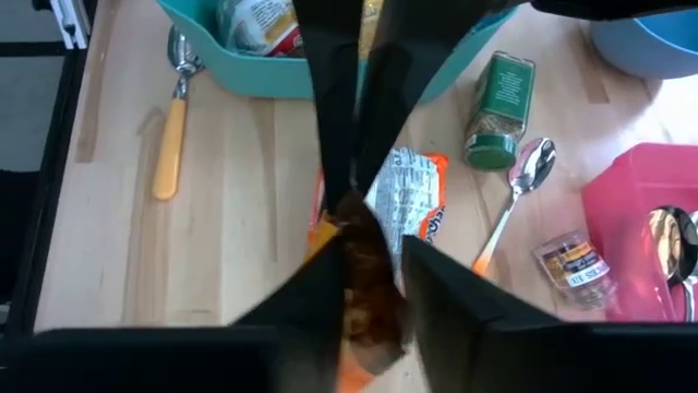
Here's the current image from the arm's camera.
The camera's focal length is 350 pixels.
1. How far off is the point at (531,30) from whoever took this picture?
In this image, the depth of the point at (531,30) is roughly 0.40 m.
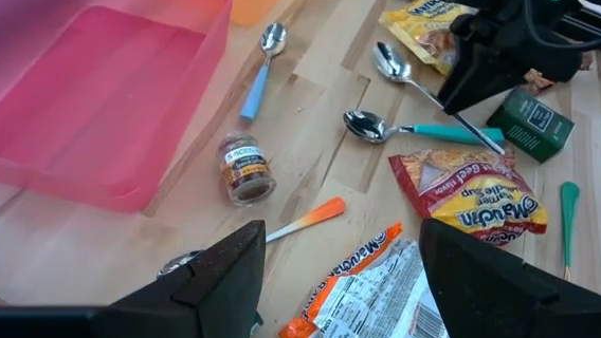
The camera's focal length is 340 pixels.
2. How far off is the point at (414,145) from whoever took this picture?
In this image, the depth of the point at (414,145) is roughly 0.38 m.
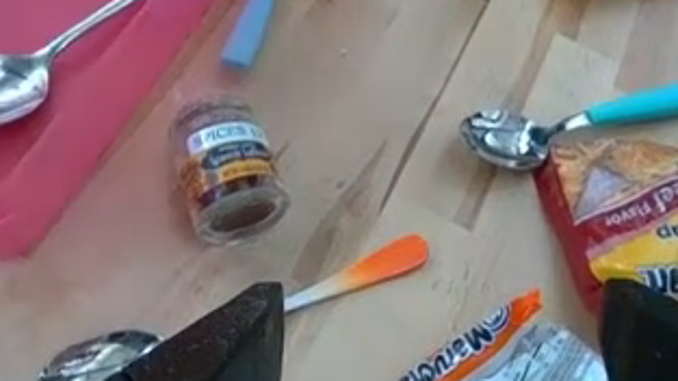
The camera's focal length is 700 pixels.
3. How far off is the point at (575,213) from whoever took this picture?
In this image, the depth of the point at (575,213) is roughly 0.33 m.
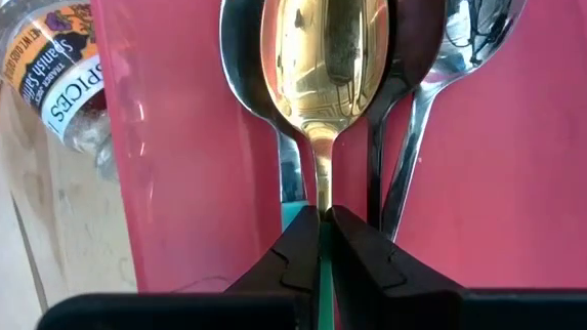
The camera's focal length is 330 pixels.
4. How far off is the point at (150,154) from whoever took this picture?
In this image, the depth of the point at (150,154) is roughly 0.13 m.
